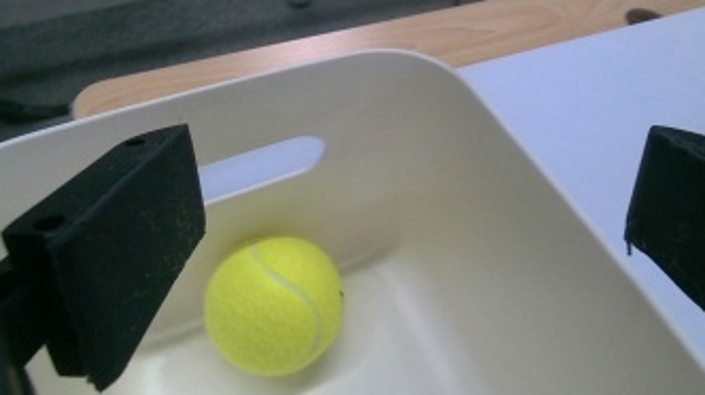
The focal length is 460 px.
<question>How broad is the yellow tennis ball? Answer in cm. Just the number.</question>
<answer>6.6</answer>
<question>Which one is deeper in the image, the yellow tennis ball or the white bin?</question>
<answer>yellow tennis ball</answer>
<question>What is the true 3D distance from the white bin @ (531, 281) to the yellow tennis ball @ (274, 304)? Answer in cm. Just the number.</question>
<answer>11.4</answer>
